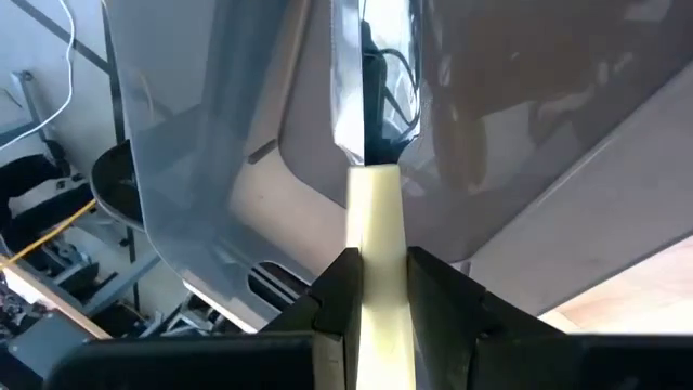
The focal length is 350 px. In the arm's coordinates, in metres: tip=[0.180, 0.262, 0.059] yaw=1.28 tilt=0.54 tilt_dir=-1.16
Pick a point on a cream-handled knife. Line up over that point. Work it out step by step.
Cream-handled knife: at (374, 218)
Going straight down, the gripper lands at: (433, 155)
Gap right in the picture ~ -0.003 m
Gap up in the picture ~ 0.018 m, ignoring height (the point only appears below the landing spot because of the viewpoint)
Picture right, in the arm's axes = (cos(yaw), sin(yaw)) = (cos(1.28), sin(1.28)) = (0.287, 0.958)
Picture up, in the arm's axes = (-sin(yaw), cos(yaw)) = (-0.958, 0.287)
Move = gap right * picture right + gap up * picture up = -0.003 * (0.287, 0.958) + 0.018 * (-0.958, 0.287) = (-0.018, 0.002) m
New position = tip + move = (0.180, 0.262) + (-0.018, 0.002) = (0.162, 0.264) m
Length of the move = sqrt((-0.018)**2 + 0.002**2) = 0.018 m
Lined up to begin with (within 0.02 m)? 0.018 < 0.02, so yes
